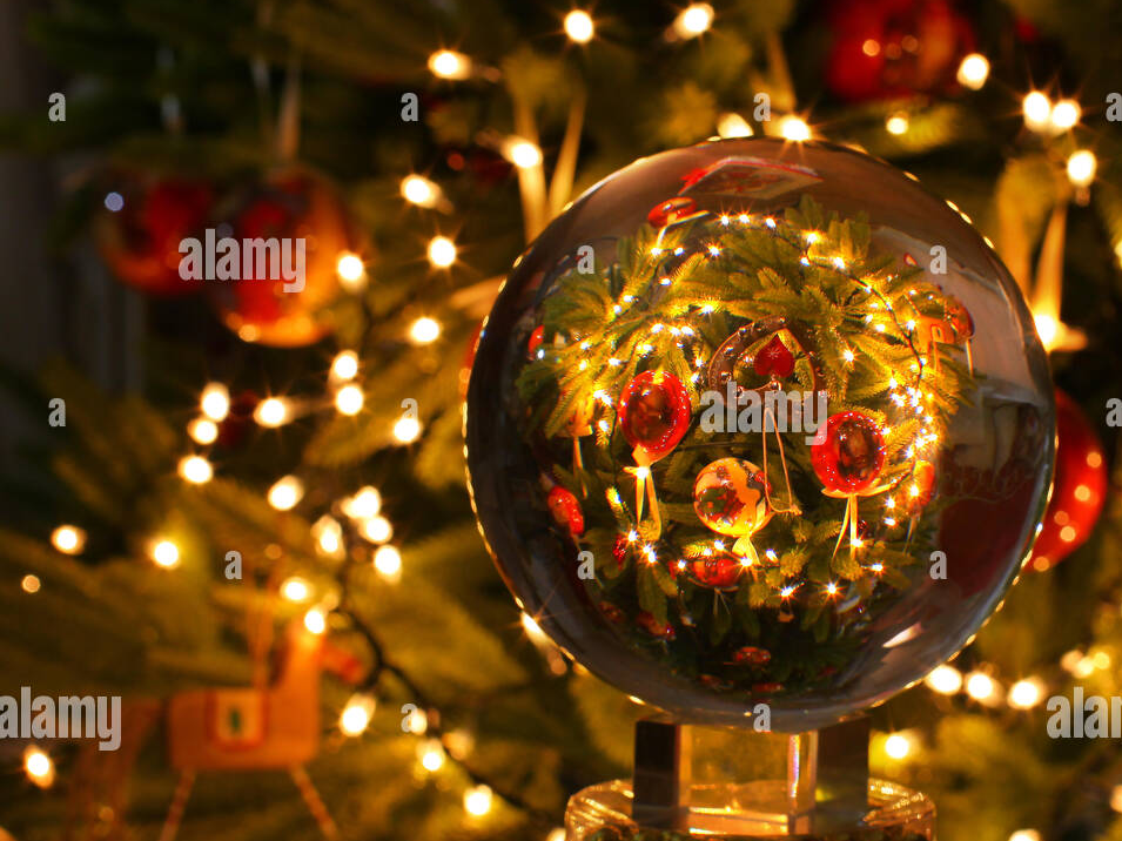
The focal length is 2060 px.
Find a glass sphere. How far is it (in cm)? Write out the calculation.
Location: (759, 432)
Opposite edges: (599, 184), (920, 675)
Apparent size = √((920 − 599)² + (675 − 184)²) = 587 px
Physical size ≈ 11.7 cm
Depth = focal length × physical size / apparent size = 2060 × 11.7 / 587 = 41.1 cm
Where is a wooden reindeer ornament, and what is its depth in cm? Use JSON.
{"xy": [255, 719], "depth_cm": 60.5}
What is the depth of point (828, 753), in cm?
44.1
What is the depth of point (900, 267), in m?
0.41
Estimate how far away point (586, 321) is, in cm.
41.2
